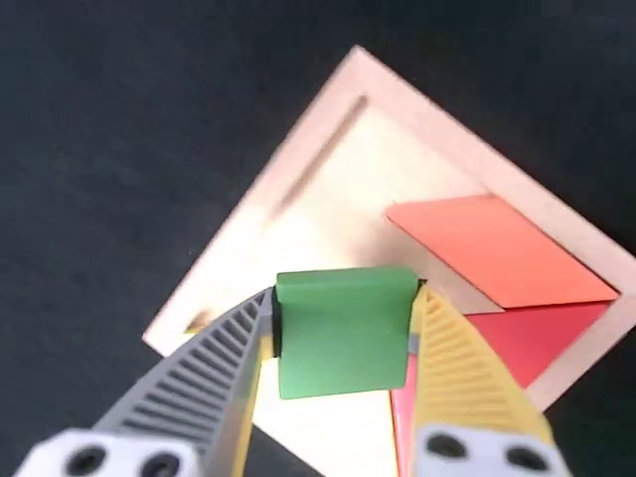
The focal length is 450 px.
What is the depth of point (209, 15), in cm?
13.7
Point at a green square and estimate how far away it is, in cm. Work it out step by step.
Pixel: (345, 317)
Opposite edges: (345, 269), (351, 392)
Size in the image = sqrt((351 - 345)^2 + (392 - 269)^2) = 123 px
Physical size ≈ 3.7 cm
Depth = focal length * physical size / size in the image = 450 * 3.7 / 123 = 13.5 cm
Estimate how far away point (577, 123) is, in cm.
13.0
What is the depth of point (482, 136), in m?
0.135
